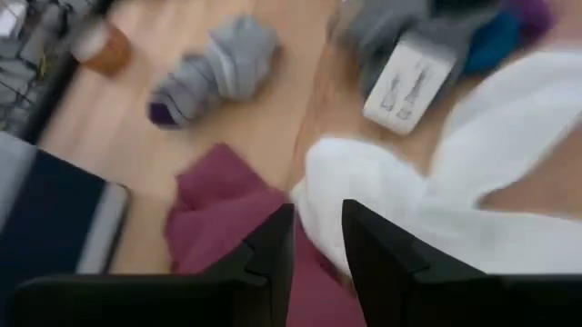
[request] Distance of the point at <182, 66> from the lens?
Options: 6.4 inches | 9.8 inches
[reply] 9.8 inches
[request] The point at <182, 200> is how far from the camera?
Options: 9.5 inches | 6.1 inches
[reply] 9.5 inches
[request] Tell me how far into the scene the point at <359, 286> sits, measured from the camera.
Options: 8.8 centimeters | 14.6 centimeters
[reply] 8.8 centimeters
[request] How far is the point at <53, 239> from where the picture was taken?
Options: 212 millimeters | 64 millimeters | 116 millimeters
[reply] 212 millimeters
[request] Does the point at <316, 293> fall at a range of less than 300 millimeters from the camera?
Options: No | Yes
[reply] Yes
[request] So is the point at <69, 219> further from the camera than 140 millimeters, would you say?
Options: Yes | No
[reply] Yes
